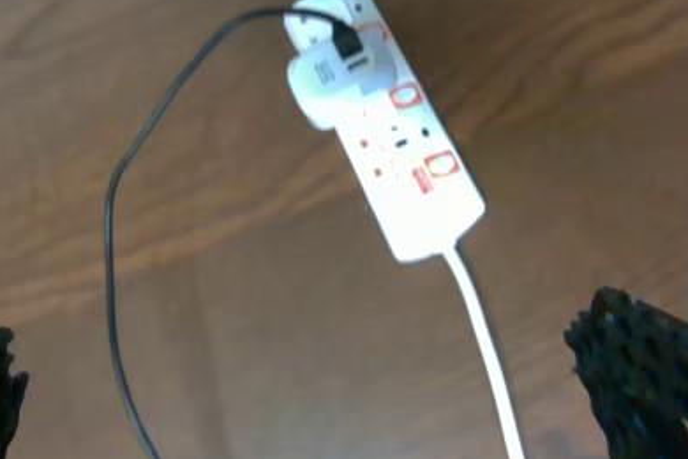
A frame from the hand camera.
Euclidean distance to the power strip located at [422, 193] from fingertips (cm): 29.2
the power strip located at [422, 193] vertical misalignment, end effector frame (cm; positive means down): 10.8
